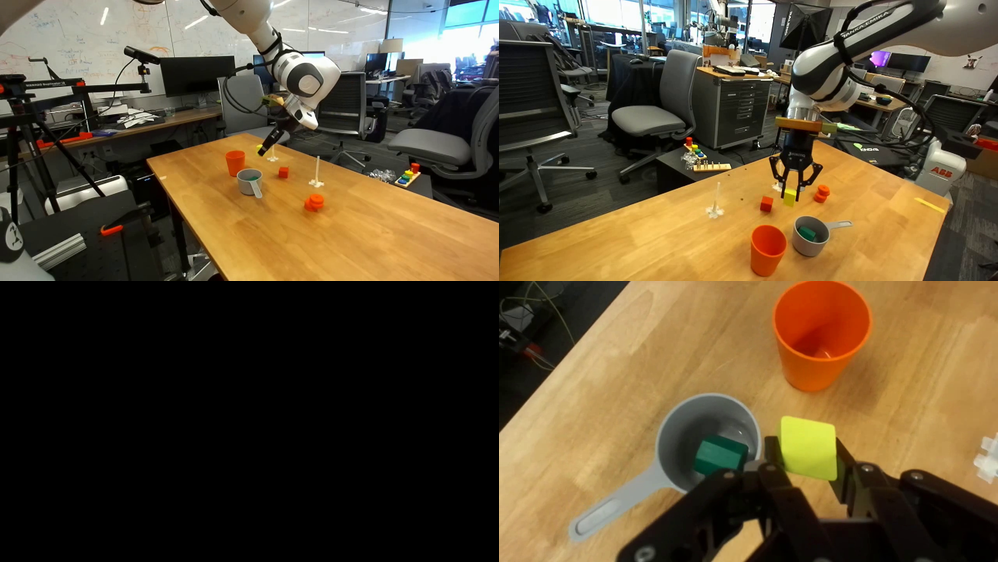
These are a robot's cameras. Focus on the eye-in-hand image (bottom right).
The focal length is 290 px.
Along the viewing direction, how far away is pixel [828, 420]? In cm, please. Approx. 28.7 cm.
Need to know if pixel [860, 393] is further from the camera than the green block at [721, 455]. Yes.
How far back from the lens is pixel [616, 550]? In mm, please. Approx. 268 mm.
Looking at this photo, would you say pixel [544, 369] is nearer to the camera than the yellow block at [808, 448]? No.
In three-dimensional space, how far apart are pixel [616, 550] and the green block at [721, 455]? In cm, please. Approx. 13.9 cm.
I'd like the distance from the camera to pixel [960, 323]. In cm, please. Approx. 30.7 cm.
